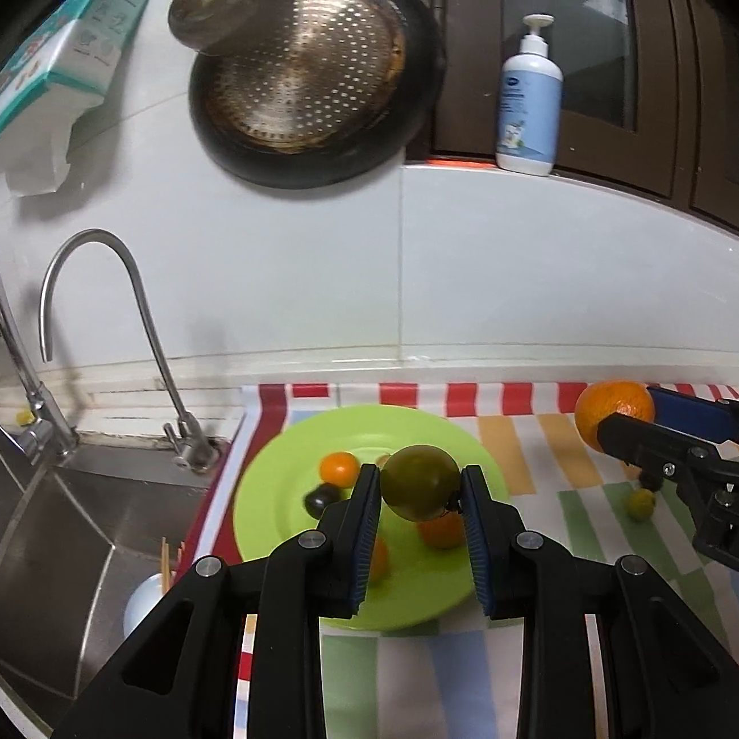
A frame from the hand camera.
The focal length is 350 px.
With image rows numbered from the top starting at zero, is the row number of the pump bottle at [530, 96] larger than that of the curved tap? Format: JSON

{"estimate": "no"}

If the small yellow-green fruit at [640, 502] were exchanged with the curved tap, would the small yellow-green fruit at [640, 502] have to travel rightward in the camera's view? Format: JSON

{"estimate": "no"}

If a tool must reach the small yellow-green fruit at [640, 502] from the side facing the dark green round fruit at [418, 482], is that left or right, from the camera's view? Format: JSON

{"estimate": "left"}

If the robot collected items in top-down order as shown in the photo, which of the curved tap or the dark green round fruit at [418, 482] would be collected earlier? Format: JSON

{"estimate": "the curved tap"}

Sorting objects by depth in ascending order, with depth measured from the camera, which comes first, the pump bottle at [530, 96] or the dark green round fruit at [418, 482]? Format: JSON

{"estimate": "the dark green round fruit"}

